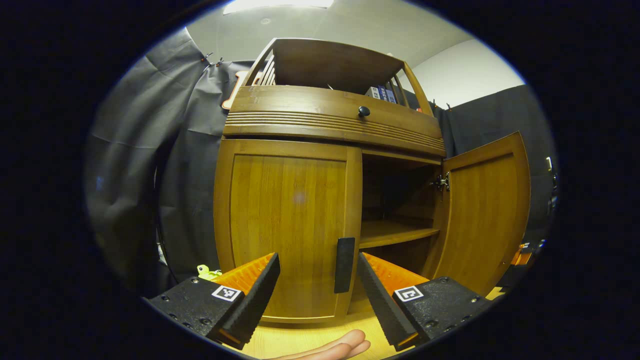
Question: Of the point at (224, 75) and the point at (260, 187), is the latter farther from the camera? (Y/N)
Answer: N

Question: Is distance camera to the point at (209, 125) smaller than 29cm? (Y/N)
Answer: N

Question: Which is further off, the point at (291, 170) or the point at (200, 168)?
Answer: the point at (200, 168)

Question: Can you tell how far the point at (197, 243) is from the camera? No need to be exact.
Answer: 53cm

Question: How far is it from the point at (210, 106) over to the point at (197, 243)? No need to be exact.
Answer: 76cm

